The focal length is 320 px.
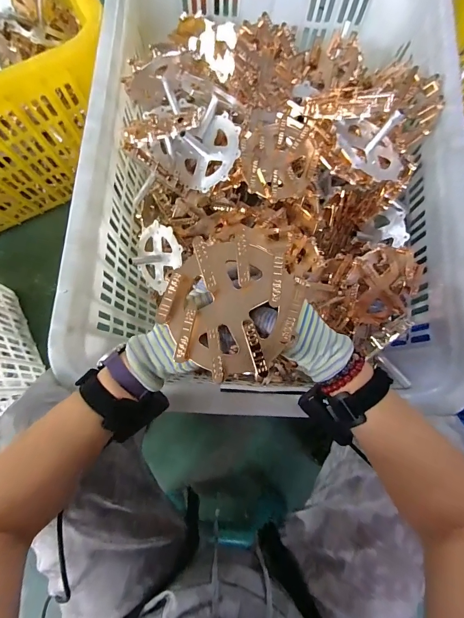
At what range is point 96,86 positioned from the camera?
1.618 feet

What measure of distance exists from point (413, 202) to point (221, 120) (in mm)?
376

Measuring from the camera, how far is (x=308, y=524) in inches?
17.90

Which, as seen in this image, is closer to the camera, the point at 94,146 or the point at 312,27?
the point at 94,146

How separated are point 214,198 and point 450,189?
0.386 meters

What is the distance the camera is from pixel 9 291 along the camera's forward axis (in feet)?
2.658

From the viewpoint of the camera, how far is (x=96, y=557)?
14.70 inches

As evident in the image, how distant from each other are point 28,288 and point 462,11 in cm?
127.7

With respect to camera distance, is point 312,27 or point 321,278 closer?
point 321,278

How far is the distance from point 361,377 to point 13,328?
77.1 cm

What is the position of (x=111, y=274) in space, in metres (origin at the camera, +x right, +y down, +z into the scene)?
(-0.207, -0.059, 0.557)

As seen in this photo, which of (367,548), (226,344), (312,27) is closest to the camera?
(226,344)

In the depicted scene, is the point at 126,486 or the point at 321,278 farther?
the point at 321,278

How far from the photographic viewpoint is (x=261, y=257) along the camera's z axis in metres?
0.317

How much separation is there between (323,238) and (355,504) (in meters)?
0.420

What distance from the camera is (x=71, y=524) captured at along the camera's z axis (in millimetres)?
349

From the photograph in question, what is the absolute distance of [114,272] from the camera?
0.570 meters

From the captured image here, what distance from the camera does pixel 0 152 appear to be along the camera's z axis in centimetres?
66.1

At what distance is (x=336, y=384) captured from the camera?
0.339m

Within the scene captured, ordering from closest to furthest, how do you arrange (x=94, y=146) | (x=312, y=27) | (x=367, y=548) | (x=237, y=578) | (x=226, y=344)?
(x=226, y=344), (x=367, y=548), (x=237, y=578), (x=94, y=146), (x=312, y=27)

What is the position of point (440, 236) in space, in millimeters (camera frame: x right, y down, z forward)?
(331, -116, 515)

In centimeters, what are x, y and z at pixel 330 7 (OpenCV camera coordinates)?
(20.2, -61.7, 66.4)

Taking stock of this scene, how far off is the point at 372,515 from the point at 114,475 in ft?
1.020
